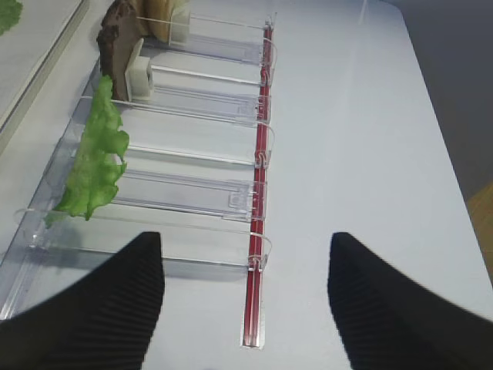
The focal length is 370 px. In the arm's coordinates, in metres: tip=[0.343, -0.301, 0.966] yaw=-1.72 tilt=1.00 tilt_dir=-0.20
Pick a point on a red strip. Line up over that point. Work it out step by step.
Red strip: pixel (254, 280)
Spot straight below the gripper: (226, 351)
Offset right in the picture: about 0.020 m
Offset up in the picture: about 0.050 m
Picture right, in the arm's axes = (cos(yaw), sin(yaw)) = (cos(-1.72), sin(-1.72)) = (-0.149, -0.989)
Picture up, in the arm's axes = (-sin(yaw), cos(yaw)) = (0.989, -0.149)
Move = offset right * picture right + offset up * picture up = 0.020 * (-0.149, -0.989) + 0.050 * (0.989, -0.149) = (0.046, -0.027) m
New position = tip + move = (0.343, -0.301) + (0.046, -0.027) = (0.389, -0.328) m
Distance to move = sqrt(0.046^2 + (-0.027)^2) = 0.053 m
Lined up before moving (within 0.02 m)? 0.053 >= 0.02, so no
